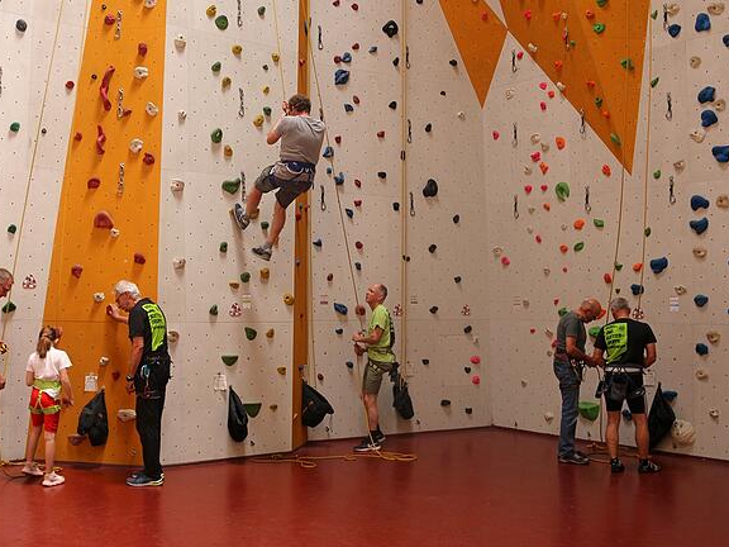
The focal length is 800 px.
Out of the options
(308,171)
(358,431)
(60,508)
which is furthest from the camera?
(358,431)

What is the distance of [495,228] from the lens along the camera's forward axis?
9.46m

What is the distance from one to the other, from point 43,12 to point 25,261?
222 cm

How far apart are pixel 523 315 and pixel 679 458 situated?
233 centimetres

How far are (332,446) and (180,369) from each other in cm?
194

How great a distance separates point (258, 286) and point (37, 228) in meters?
2.00

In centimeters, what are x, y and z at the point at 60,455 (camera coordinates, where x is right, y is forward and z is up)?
(-258, 677, -154)

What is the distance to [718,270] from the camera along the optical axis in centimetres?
735

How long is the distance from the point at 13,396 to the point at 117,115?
2578 millimetres

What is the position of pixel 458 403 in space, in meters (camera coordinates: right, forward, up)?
(1.08, 9.24, -1.49)

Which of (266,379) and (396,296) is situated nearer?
(266,379)

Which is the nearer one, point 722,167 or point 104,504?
point 104,504

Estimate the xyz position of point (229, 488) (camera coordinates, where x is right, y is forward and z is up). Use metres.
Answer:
(-1.01, 6.00, -1.61)

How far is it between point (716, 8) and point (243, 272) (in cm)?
496

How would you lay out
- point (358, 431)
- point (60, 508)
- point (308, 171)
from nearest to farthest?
point (60, 508), point (308, 171), point (358, 431)

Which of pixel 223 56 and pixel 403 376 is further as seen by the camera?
pixel 403 376

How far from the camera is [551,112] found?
8872 mm

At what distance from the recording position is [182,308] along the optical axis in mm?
6887

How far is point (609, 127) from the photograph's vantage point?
8256 mm

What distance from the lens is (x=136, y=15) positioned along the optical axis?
6.99m

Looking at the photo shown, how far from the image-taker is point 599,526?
16.4 ft

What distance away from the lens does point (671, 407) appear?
25.0 ft

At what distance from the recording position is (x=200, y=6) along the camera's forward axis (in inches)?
281
